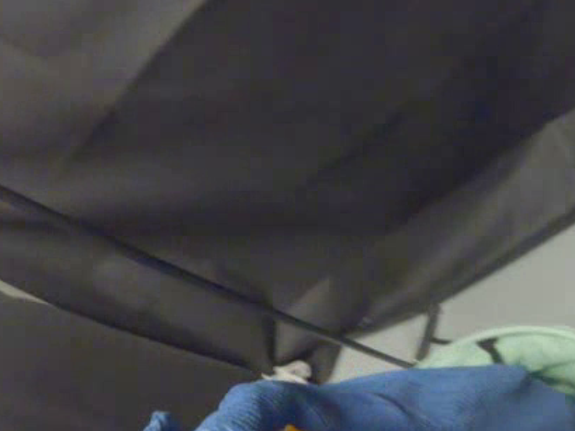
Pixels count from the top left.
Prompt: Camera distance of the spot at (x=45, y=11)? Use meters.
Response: Maybe 0.500 meters.

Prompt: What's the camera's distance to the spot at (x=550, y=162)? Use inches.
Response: The depth is 34.4 inches.

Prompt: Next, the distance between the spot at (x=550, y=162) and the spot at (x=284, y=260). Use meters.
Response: 0.660 meters

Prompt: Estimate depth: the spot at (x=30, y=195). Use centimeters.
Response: 76.5 centimeters from the camera.

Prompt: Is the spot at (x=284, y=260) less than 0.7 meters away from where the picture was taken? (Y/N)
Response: N

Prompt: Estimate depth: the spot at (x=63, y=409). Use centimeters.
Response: Roughly 68.6 centimeters.

